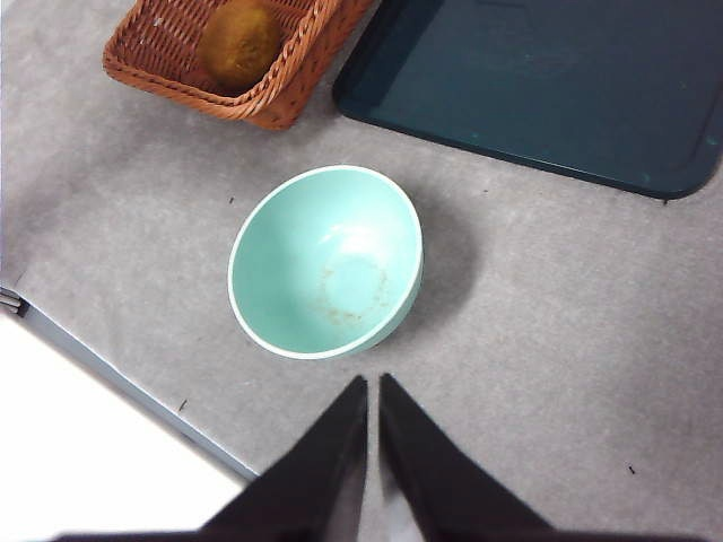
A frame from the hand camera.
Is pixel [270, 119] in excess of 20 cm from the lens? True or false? True.
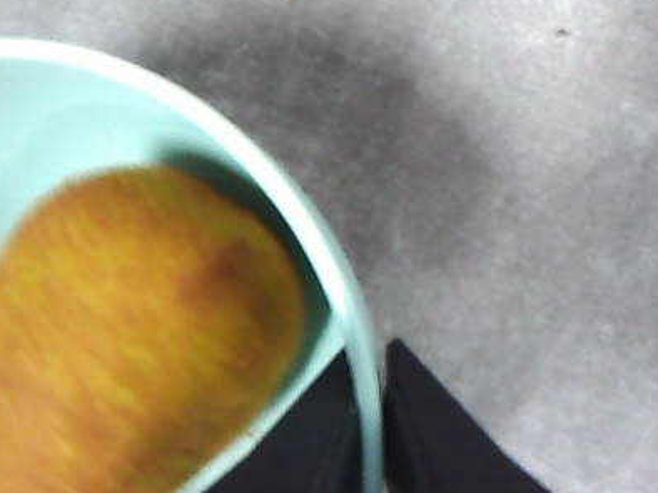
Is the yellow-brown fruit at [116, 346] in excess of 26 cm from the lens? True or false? False.
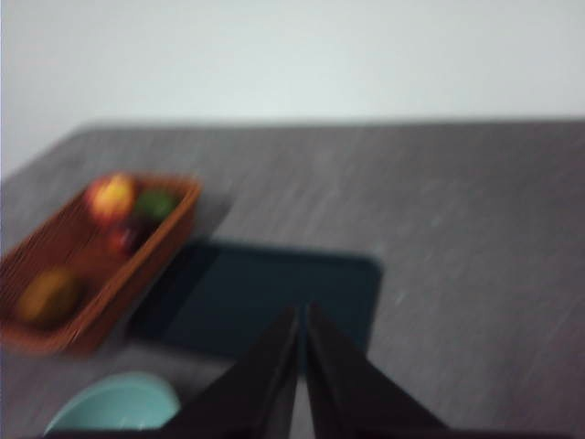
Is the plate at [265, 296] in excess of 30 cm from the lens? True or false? True.
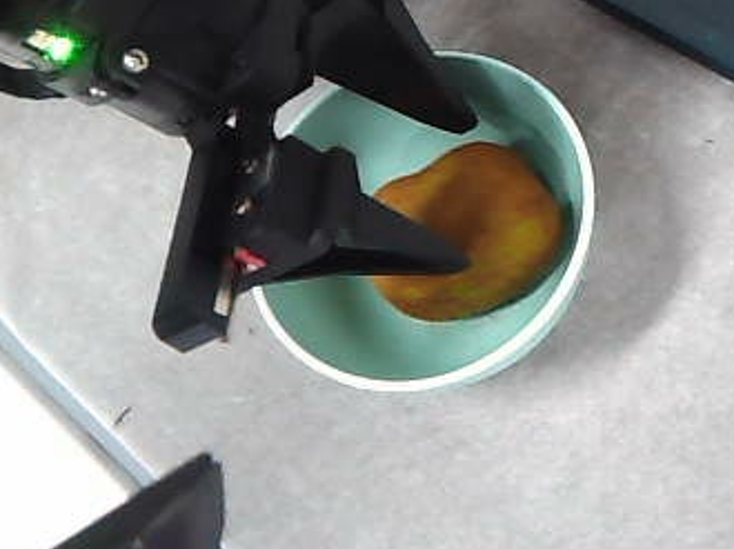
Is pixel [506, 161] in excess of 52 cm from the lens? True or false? False.
